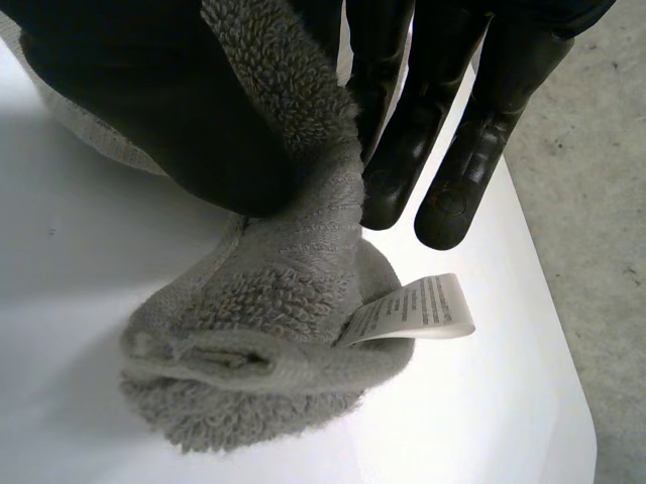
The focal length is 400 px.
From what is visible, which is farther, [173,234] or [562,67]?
[562,67]

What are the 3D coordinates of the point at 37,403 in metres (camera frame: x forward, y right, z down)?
(0.112, -0.080, 0.047)

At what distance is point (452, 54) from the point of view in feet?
0.396

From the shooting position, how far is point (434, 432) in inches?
9.78

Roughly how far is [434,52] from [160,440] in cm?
15.3

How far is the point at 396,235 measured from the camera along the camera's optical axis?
29.3cm

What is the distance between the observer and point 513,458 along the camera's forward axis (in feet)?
1.078

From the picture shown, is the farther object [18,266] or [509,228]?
[509,228]

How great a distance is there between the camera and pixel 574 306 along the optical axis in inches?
23.59

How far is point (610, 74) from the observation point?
0.535 m

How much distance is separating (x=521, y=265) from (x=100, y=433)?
526 millimetres

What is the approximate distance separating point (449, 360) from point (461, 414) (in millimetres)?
38

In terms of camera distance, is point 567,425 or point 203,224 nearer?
point 203,224

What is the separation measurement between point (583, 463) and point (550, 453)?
145mm

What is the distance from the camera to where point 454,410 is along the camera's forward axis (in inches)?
10.78

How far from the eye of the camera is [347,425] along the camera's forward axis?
0.195 meters

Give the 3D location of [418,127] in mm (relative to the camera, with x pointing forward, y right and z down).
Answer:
(134, 33, -37)
